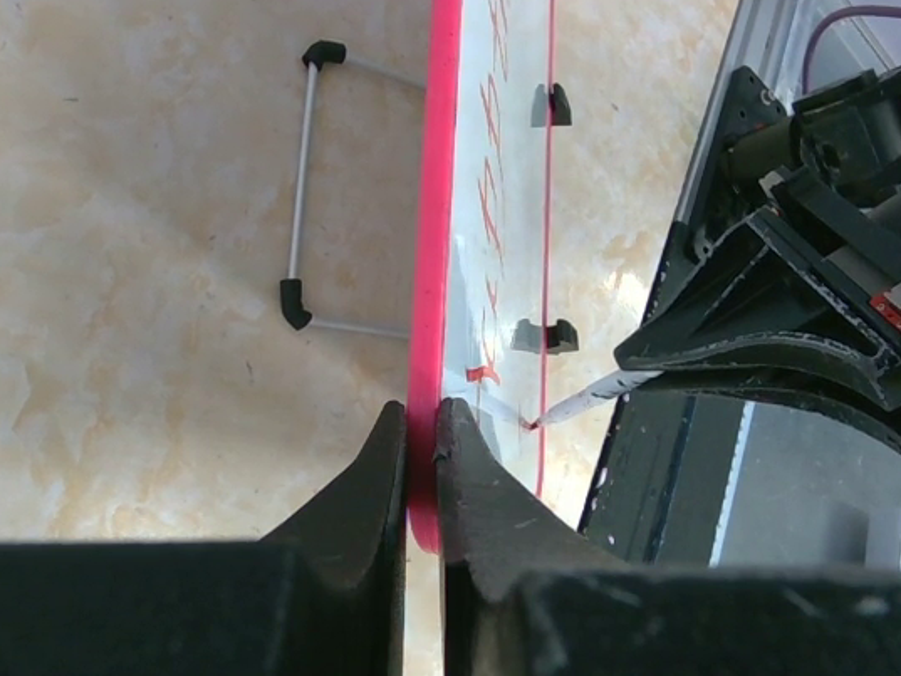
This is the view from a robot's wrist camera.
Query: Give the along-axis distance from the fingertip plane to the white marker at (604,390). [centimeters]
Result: 10.5
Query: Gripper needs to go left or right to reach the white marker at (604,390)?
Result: right
